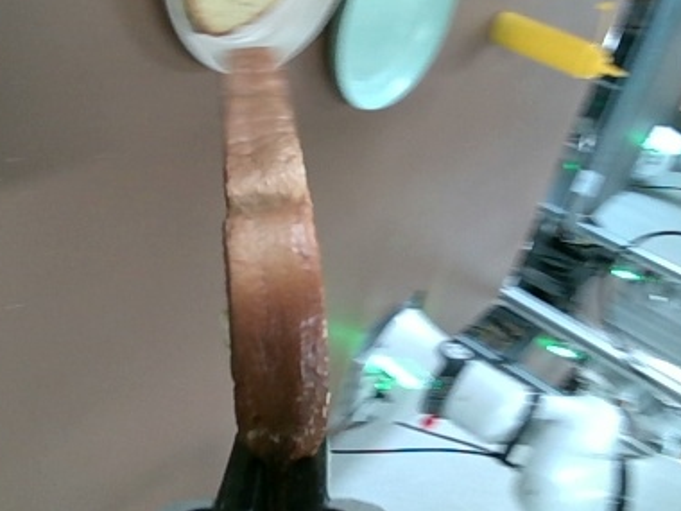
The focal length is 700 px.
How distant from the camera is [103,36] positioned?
0.444 meters

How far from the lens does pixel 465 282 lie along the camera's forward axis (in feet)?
4.977

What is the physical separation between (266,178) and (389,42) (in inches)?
24.49

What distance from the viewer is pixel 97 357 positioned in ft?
2.000

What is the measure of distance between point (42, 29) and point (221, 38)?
141 millimetres

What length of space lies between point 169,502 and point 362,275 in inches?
15.54

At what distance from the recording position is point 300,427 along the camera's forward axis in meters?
0.140

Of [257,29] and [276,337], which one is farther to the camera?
[257,29]

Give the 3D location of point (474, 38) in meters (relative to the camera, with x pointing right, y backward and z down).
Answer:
(0.181, -0.931, -0.296)

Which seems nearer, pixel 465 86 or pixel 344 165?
pixel 344 165

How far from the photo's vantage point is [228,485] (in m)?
0.137

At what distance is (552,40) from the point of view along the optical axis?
3.018 feet

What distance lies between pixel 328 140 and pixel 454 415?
22.61 inches

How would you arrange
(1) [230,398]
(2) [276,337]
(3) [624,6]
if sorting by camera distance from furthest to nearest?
(3) [624,6]
(1) [230,398]
(2) [276,337]

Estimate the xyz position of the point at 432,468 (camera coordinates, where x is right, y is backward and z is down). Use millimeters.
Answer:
(159, -1235, 368)

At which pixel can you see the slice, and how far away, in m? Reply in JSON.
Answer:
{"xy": [275, 289], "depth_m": 0.134}

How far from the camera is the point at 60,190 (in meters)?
0.482

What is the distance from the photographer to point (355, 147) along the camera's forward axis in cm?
80.6
